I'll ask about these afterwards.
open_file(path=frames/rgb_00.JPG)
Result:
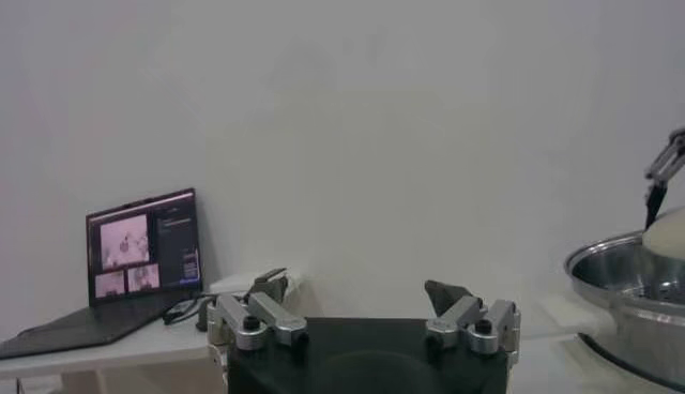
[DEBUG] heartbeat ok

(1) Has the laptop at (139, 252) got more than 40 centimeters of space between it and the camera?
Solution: yes
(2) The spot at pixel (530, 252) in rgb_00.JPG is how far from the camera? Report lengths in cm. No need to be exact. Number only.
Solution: 69
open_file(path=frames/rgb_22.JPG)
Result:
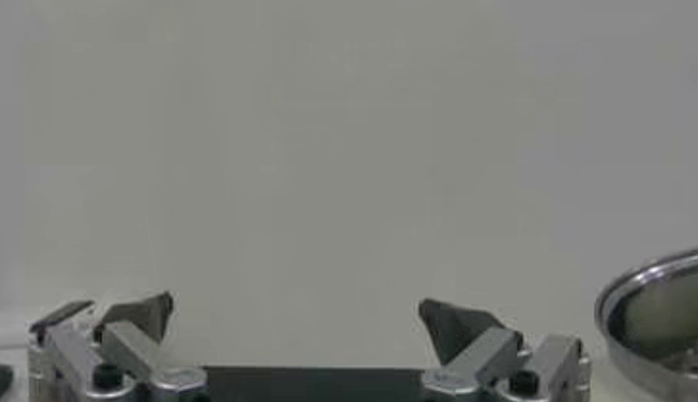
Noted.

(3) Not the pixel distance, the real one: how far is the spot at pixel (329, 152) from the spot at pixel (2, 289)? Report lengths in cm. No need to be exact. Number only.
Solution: 45
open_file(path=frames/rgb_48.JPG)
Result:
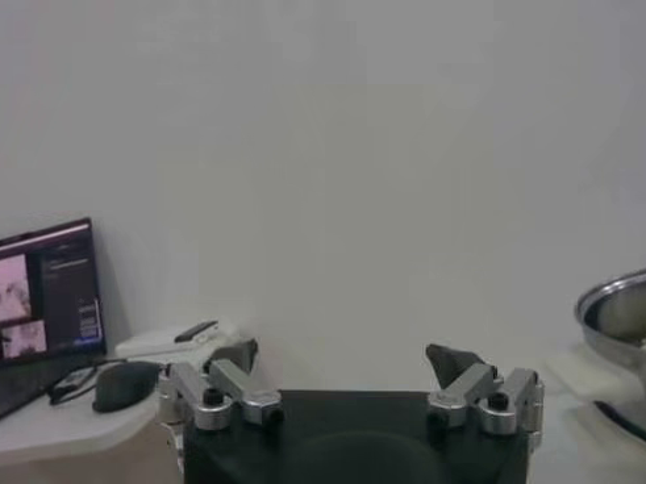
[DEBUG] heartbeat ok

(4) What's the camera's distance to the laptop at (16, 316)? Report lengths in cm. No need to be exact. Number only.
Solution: 82
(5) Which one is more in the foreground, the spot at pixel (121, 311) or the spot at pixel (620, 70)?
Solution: spot at pixel (620, 70)
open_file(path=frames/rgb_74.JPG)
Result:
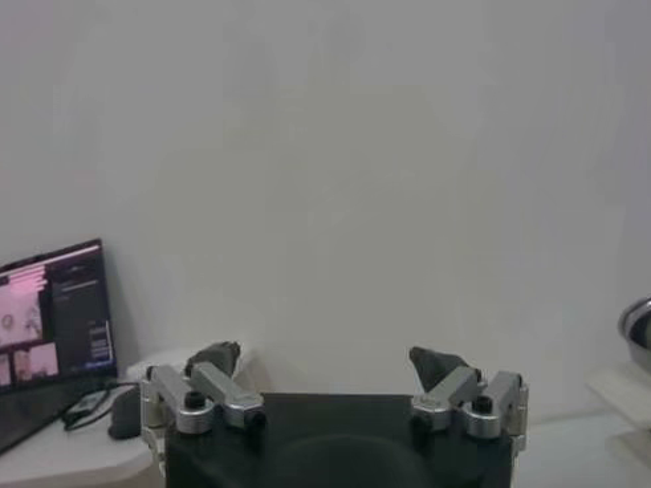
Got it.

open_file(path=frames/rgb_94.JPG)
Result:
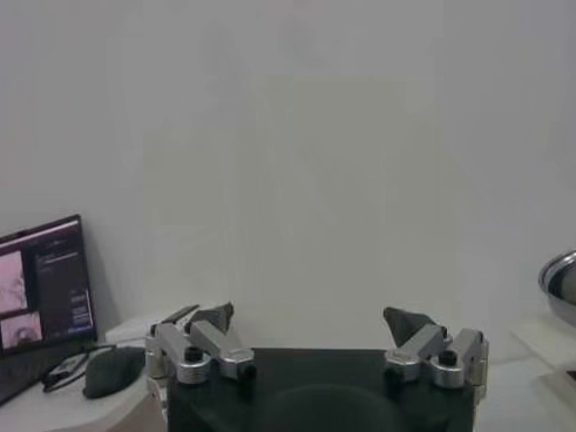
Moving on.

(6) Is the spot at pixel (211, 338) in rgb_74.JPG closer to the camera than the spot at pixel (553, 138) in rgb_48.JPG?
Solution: no
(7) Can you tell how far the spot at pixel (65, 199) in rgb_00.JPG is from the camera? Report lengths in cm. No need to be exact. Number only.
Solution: 100
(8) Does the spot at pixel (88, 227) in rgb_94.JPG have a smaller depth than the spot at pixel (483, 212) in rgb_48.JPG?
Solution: no
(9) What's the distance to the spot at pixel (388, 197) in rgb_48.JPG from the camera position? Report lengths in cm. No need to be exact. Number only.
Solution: 71
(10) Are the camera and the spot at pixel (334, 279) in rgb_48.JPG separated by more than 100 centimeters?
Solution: no
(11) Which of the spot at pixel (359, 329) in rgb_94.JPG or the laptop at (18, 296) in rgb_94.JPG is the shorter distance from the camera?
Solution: spot at pixel (359, 329) in rgb_94.JPG
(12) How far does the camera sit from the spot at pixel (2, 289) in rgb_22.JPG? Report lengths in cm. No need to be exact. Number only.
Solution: 77
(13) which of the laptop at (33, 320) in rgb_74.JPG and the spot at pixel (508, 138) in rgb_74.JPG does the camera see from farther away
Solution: laptop at (33, 320) in rgb_74.JPG
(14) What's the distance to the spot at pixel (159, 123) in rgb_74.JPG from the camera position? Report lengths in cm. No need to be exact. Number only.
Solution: 77
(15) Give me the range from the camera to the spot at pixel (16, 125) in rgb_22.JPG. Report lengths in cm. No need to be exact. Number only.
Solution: 75
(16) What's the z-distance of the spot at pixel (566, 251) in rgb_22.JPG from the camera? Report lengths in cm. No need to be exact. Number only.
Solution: 73
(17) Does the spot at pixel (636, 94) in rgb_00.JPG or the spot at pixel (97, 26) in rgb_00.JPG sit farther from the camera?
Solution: spot at pixel (97, 26) in rgb_00.JPG
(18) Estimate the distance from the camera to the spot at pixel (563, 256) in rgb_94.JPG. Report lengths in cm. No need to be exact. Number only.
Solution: 42
